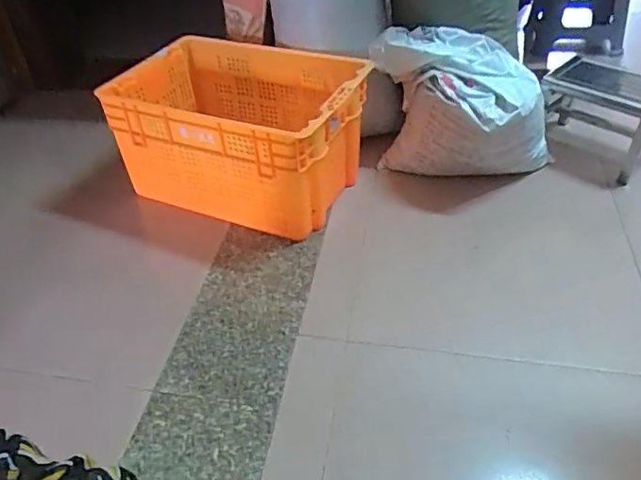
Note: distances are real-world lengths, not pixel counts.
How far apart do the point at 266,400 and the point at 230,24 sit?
1.235 meters

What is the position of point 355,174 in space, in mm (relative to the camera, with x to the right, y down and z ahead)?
(96, -182, 1532)

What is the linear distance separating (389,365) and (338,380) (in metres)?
0.106

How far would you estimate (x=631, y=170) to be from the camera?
157.9 centimetres

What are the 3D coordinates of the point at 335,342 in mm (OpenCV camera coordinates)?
(31, 210, 1136)

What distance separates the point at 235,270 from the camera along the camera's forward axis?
1331 millimetres

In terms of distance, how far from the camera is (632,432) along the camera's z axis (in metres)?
0.946

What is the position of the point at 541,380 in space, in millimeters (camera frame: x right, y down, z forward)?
(400, 254, 1014)

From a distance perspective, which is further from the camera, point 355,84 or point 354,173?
point 354,173

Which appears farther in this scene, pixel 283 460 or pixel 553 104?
pixel 553 104

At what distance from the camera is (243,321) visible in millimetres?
1204

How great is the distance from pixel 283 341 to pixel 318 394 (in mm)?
135

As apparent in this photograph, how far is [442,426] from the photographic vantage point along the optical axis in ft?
3.335

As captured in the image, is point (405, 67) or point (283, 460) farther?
point (405, 67)

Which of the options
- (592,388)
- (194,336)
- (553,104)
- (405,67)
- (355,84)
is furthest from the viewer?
(553,104)

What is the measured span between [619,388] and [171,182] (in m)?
1.122

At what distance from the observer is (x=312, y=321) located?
118.4 cm

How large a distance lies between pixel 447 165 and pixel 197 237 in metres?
0.717

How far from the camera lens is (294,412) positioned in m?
1.063

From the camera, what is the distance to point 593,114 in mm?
1640

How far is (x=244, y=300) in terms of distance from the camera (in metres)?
1.258

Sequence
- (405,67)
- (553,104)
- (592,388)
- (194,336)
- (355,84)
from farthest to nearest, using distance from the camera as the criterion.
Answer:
(553,104) > (405,67) > (355,84) > (194,336) > (592,388)

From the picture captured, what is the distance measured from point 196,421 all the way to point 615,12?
2228 millimetres
